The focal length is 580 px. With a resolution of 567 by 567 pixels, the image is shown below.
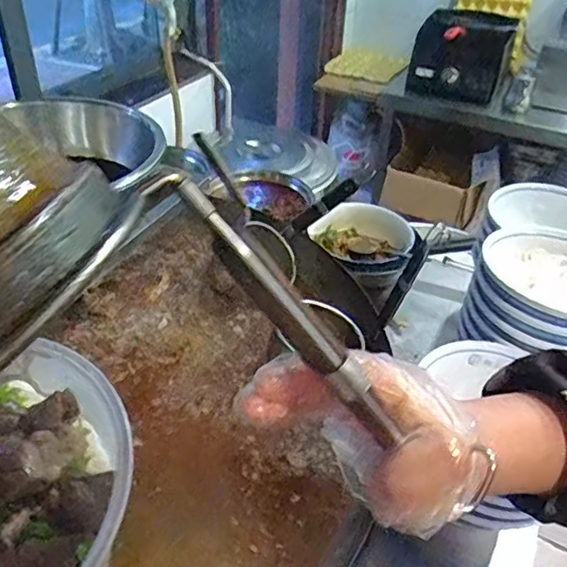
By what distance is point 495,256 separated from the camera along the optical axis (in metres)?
0.743

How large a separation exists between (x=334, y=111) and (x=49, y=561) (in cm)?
195.5

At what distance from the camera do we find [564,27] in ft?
4.093

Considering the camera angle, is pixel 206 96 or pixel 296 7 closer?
pixel 206 96

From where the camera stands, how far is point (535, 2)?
128.4cm

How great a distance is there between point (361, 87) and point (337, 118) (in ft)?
0.684

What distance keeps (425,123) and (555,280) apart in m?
1.237

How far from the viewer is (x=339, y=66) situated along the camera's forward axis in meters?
1.865

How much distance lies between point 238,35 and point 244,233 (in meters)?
1.257

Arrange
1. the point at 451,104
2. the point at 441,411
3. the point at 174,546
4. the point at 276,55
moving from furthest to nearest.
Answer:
the point at 276,55 → the point at 451,104 → the point at 174,546 → the point at 441,411

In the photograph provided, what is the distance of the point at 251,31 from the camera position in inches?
76.98

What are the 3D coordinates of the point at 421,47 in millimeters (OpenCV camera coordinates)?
(363, -619, 1522)

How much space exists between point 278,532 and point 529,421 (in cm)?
39.5

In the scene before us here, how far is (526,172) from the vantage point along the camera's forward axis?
1949mm

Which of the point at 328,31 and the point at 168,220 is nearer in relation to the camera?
the point at 168,220

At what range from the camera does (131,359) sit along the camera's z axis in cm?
84.9

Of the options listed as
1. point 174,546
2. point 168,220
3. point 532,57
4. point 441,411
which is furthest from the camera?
point 532,57

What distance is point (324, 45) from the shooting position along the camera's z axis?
1867 mm

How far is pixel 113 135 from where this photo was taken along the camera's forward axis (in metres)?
0.929

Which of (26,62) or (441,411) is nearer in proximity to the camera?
(441,411)

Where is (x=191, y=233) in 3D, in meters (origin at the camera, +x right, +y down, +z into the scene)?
(-0.170, -0.091, 1.068)

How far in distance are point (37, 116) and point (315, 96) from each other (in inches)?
50.64

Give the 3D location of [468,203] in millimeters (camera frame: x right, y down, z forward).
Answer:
(576, -249, 1806)
